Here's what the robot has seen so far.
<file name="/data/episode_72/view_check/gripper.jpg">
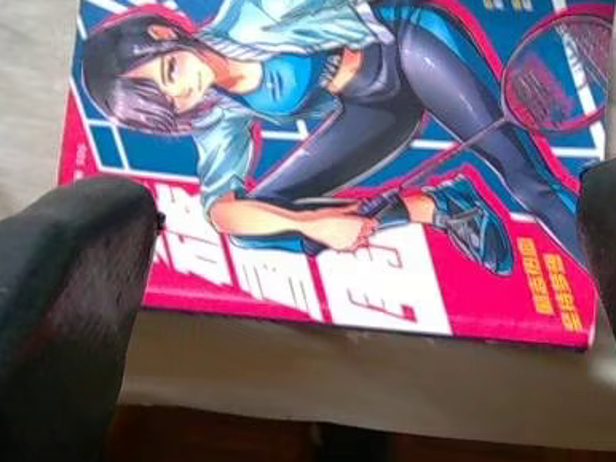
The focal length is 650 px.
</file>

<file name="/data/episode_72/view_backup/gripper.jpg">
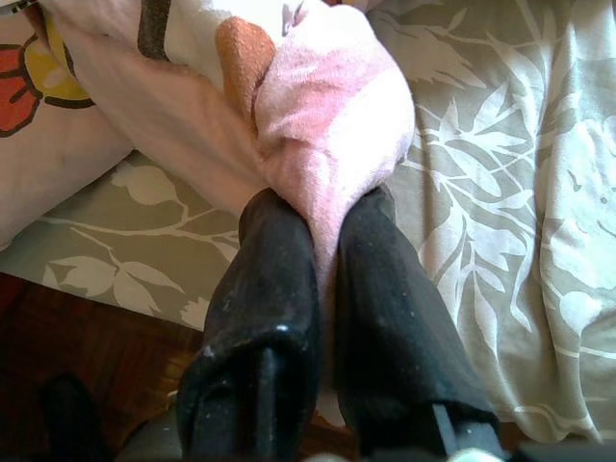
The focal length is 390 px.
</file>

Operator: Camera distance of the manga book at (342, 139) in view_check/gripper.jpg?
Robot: ~0.248 meters.
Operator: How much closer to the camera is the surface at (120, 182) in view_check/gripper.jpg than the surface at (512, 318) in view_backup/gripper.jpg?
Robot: 0.171 meters.
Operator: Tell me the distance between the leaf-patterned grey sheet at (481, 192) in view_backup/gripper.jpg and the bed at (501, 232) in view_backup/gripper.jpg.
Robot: ~0.030 meters.
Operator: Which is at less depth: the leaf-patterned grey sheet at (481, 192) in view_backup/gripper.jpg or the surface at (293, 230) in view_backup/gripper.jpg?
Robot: The surface at (293, 230) in view_backup/gripper.jpg.
